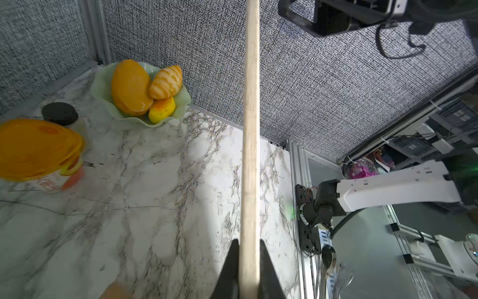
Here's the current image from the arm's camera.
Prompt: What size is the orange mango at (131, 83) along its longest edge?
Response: 5.4 inches.

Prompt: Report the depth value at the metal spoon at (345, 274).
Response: 18.8 inches.

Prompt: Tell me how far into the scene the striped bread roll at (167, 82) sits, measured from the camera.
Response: 17.3 inches.

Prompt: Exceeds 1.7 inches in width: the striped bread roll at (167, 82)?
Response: Yes.

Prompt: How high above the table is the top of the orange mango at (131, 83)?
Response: 3.7 inches.

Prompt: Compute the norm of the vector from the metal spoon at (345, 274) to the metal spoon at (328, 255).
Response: 3.6 inches.

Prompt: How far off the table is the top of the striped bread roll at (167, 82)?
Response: 4.3 inches.

